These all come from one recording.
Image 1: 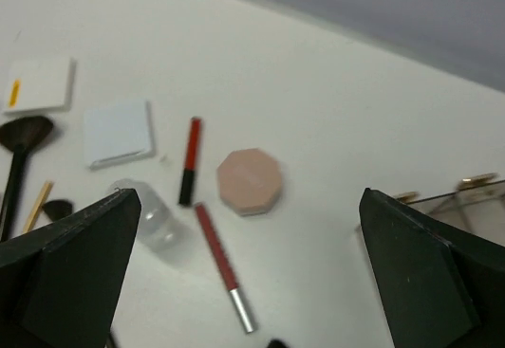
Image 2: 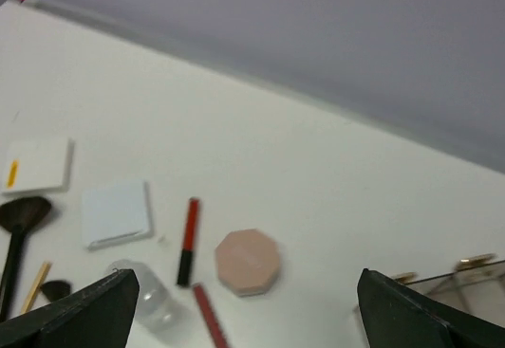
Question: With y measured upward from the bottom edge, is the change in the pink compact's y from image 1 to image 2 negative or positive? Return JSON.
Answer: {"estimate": "negative"}

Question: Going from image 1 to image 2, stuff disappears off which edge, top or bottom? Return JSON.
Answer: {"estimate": "bottom"}

